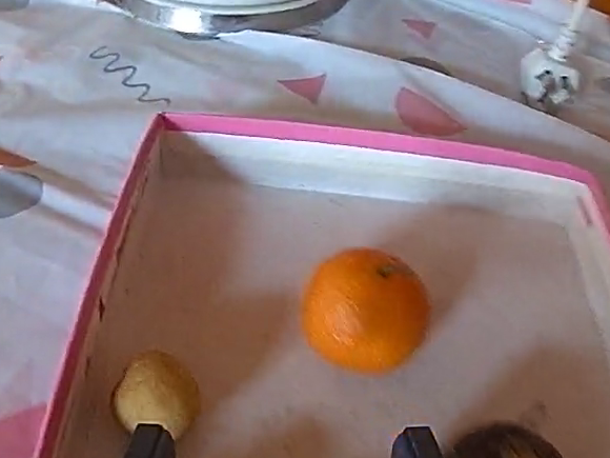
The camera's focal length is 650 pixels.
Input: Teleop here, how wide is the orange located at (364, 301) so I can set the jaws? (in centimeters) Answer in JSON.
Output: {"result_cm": 3.9}
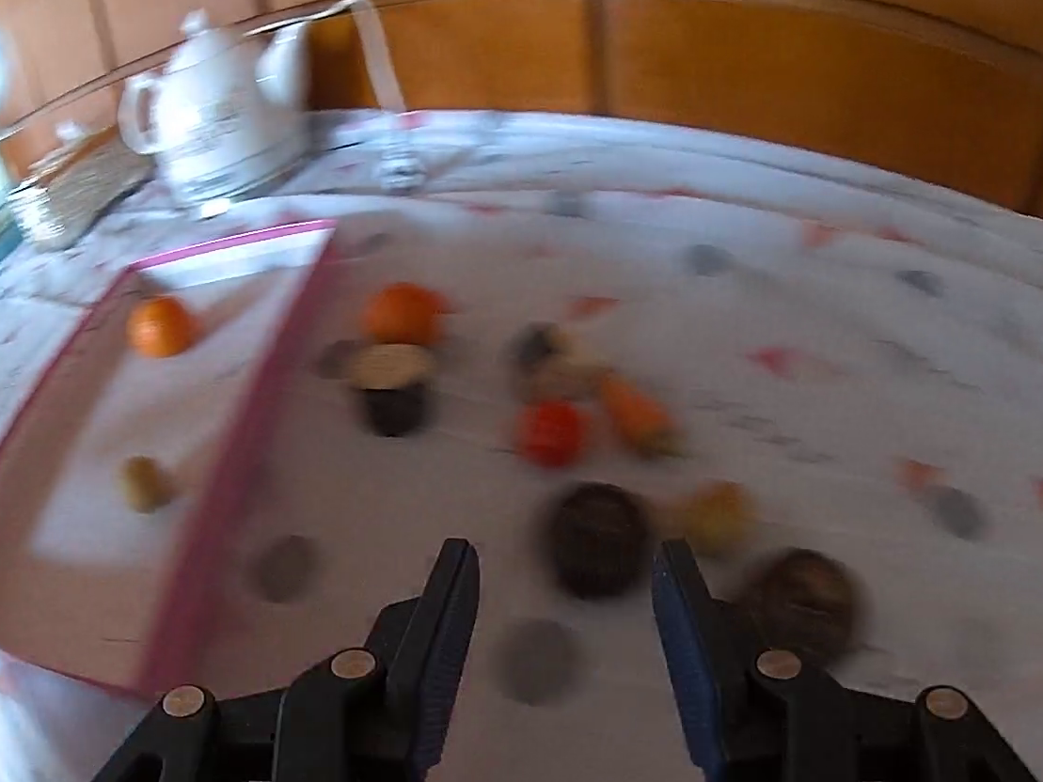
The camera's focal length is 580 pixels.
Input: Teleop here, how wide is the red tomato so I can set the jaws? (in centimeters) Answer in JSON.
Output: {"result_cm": 2.6}
